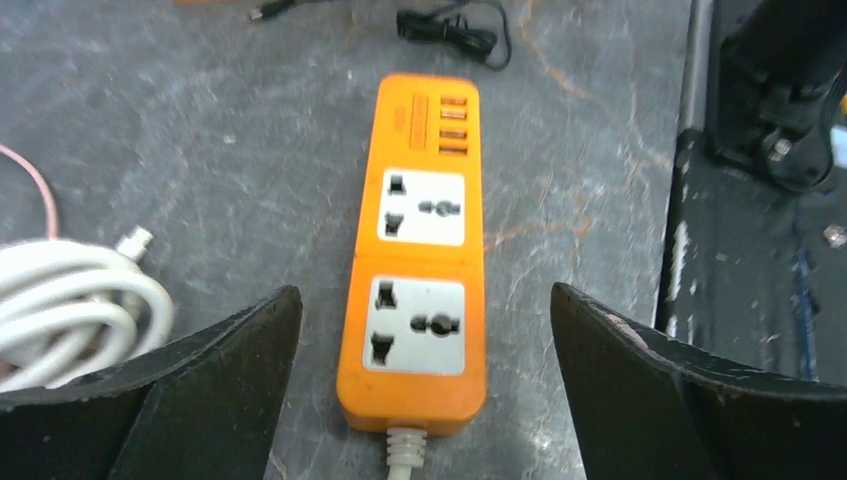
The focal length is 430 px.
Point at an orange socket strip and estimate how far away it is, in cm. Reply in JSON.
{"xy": [410, 384], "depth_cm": 13.8}
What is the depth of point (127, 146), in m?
0.212
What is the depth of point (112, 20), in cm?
25.9
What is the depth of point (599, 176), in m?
0.234
